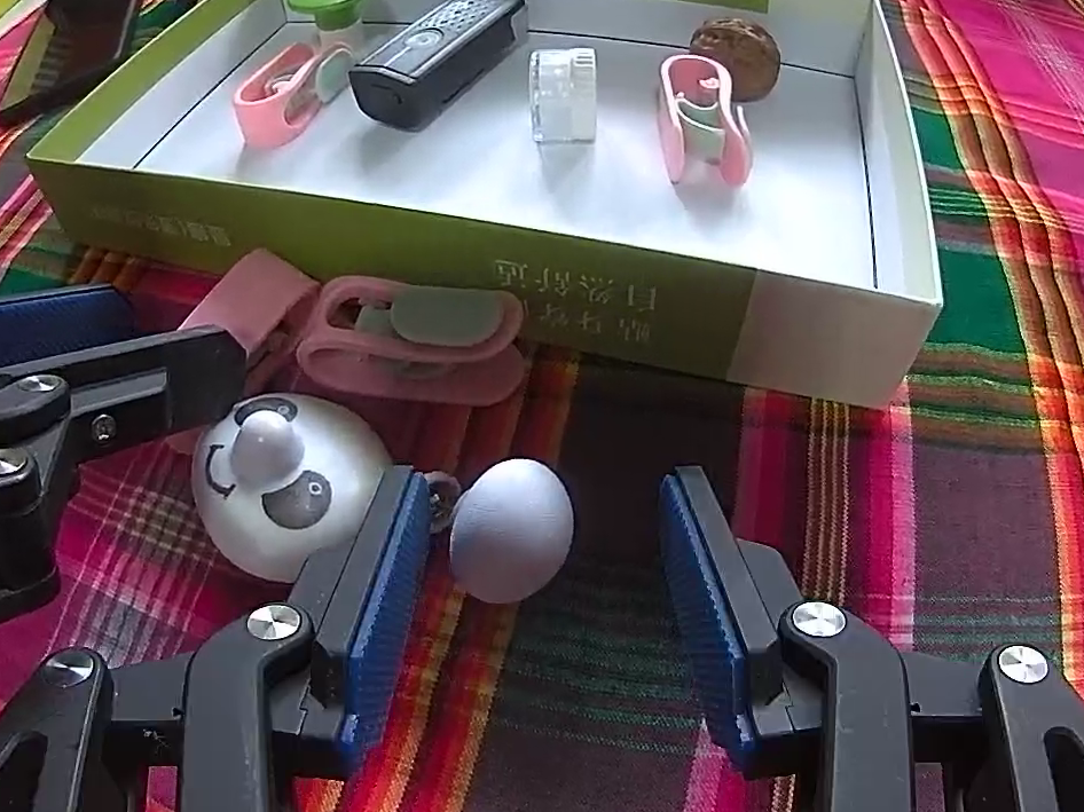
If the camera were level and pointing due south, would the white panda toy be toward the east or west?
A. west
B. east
B
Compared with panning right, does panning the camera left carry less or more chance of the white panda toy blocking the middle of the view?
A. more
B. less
A
